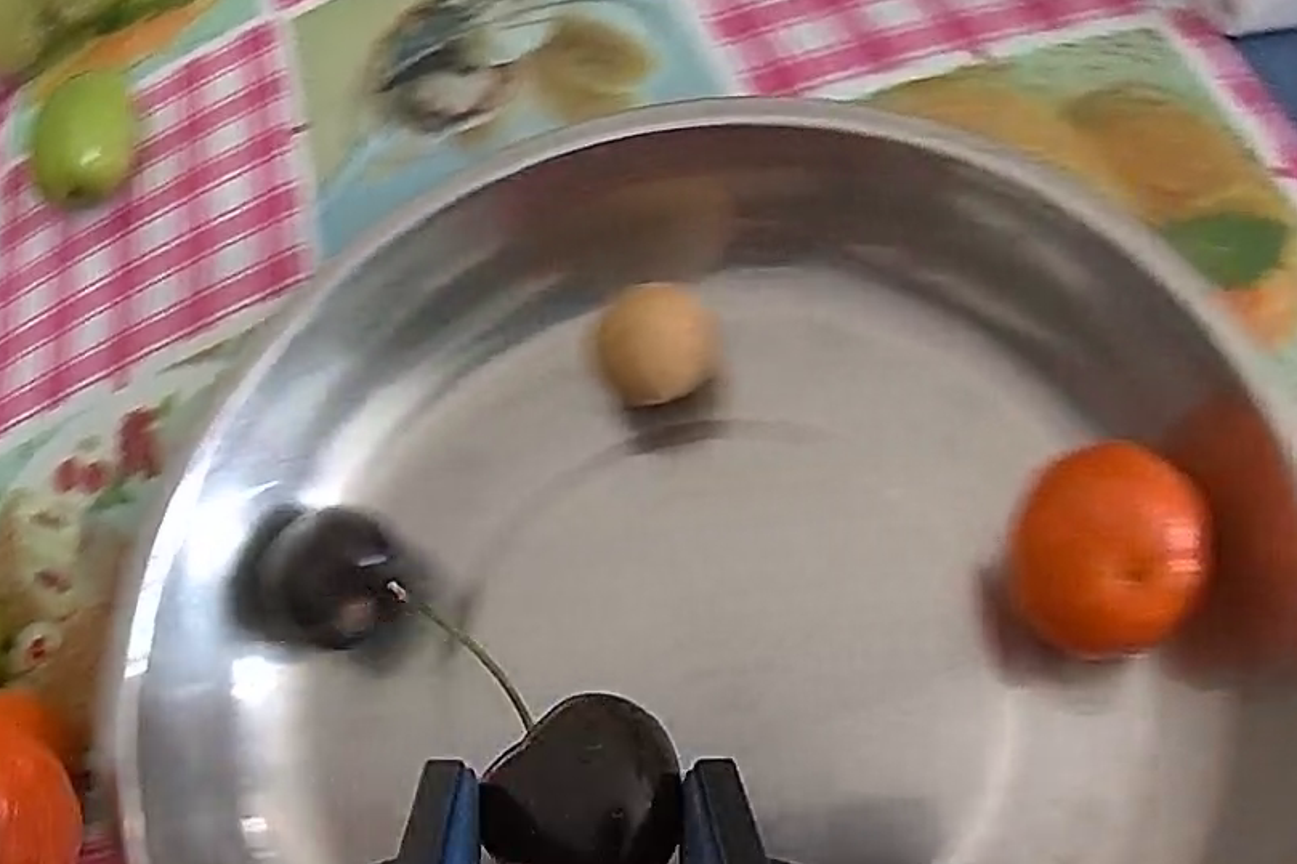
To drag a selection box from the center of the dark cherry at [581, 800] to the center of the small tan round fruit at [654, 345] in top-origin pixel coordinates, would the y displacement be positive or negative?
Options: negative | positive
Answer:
negative
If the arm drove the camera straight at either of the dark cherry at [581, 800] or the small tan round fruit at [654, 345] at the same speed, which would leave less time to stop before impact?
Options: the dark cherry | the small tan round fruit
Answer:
the dark cherry
